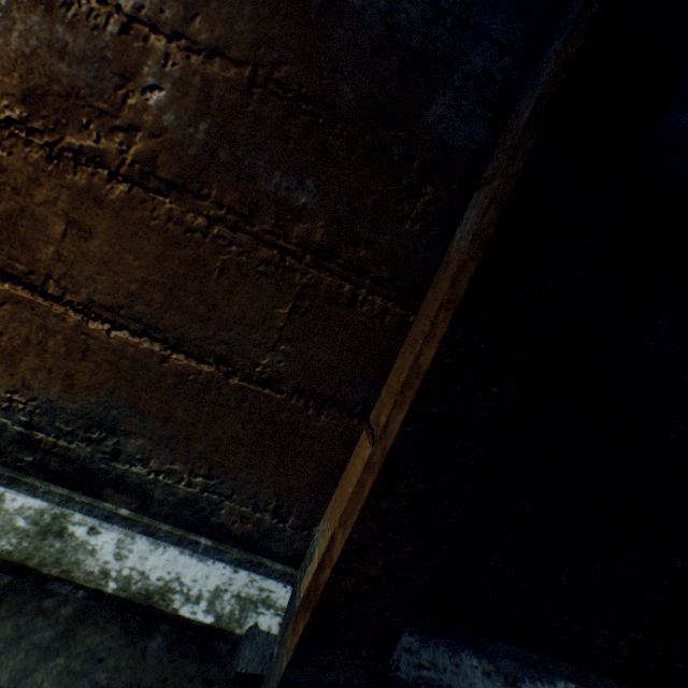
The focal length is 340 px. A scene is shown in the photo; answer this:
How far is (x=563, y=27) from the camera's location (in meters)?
0.74

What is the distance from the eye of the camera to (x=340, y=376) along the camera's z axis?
0.89 meters

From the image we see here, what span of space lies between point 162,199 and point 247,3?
0.47 m

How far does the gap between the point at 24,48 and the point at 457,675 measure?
6.13ft

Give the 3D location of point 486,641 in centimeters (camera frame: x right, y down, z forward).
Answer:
(41, 86, 99)

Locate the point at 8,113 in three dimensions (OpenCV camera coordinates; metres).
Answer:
(-0.74, -0.51, 0.76)

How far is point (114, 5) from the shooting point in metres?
0.75

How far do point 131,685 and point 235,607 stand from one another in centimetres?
24

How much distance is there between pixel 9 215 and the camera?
2.58 feet

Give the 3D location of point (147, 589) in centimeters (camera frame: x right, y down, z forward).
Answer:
(-48, 60, 84)

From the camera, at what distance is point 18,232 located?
31.2 inches

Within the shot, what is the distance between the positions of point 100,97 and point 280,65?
409mm

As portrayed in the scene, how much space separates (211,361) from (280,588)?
0.63 meters

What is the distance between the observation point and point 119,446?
0.87 metres

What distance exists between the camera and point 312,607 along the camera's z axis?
0.63 meters

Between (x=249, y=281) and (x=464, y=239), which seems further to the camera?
(x=249, y=281)

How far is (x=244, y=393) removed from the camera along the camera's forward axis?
875 mm

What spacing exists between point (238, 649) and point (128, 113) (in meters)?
1.29

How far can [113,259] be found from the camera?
81 cm

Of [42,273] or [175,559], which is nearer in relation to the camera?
[42,273]

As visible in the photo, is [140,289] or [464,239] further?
[140,289]
